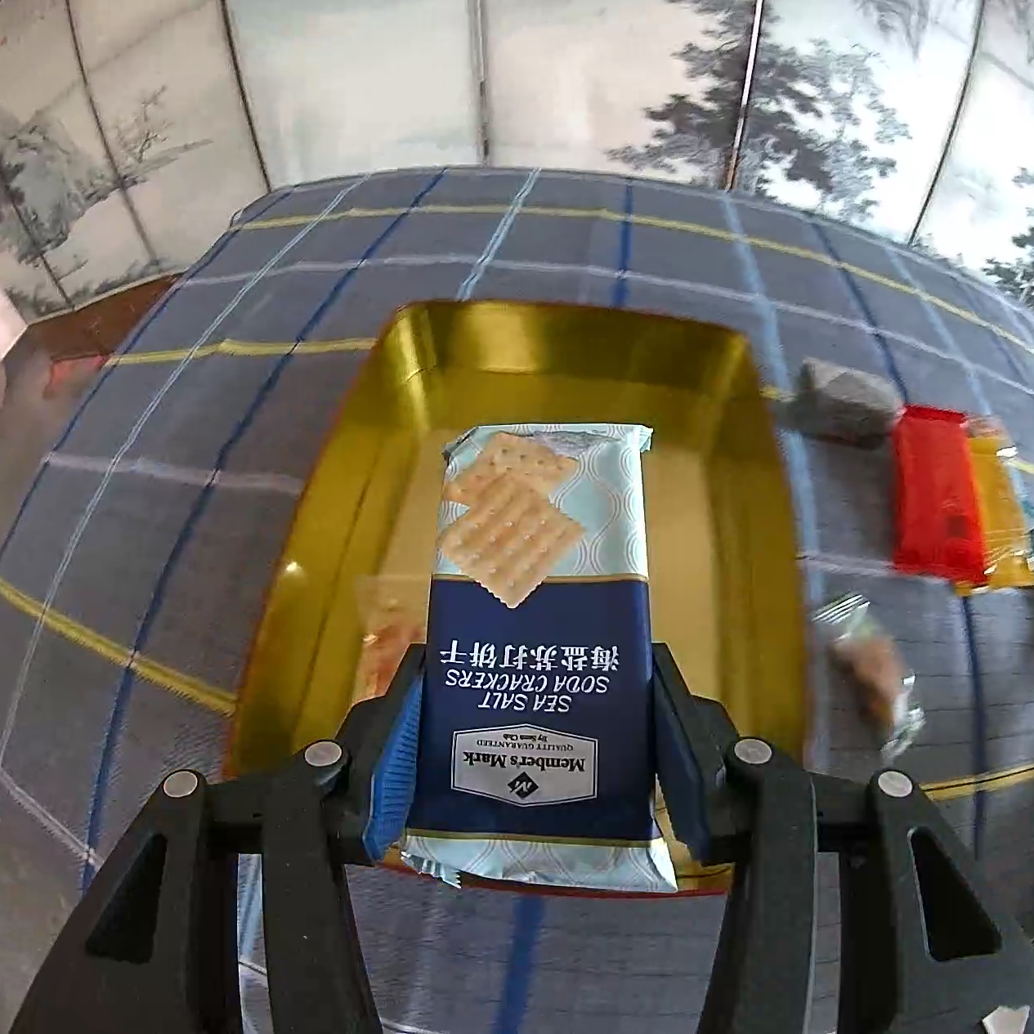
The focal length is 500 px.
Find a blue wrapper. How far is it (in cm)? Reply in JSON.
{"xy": [534, 785], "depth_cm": 9.3}
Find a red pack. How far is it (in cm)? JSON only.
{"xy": [938, 526], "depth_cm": 19.8}
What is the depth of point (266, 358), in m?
0.288
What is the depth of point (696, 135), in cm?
70.1
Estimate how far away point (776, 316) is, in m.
0.309
